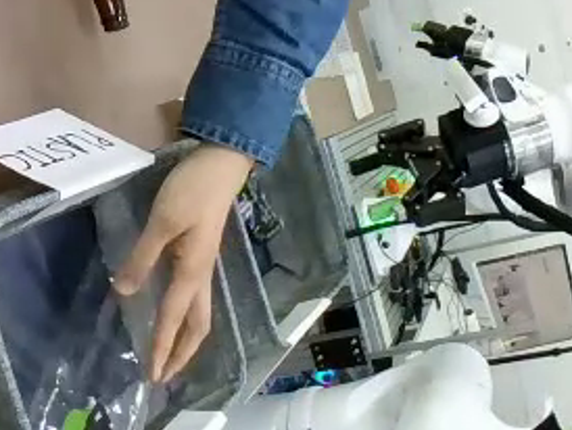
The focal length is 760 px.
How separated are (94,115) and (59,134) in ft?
0.497

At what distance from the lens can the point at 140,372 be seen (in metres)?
0.657

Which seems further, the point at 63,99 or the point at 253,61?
the point at 63,99

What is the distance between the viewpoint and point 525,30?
10.615ft

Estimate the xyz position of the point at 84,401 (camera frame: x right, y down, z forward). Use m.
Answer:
(-0.159, 0.147, 0.573)

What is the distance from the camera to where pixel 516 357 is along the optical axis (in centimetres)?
308.6

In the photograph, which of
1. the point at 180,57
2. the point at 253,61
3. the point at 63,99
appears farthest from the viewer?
the point at 180,57

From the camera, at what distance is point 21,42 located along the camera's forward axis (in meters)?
0.609

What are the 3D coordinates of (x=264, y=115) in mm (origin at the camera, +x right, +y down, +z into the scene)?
(-16, -72, 545)

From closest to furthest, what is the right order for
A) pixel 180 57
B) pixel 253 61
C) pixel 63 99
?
pixel 253 61 → pixel 63 99 → pixel 180 57

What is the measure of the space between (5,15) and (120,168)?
0.186 m

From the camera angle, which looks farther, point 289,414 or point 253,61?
point 289,414

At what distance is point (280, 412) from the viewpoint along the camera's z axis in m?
0.954

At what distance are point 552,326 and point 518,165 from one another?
201.7cm

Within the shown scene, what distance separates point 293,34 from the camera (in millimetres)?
540

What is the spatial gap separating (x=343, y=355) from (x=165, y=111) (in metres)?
1.313

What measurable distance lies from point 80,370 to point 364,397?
44.4 cm

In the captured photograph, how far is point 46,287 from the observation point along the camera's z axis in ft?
1.853

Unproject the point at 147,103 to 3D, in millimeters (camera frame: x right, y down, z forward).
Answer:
(-147, -119, 789)

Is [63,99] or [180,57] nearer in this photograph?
[63,99]

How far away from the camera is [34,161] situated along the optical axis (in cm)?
49.2

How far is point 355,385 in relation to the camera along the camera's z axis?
939mm

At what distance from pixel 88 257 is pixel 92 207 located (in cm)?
4.6
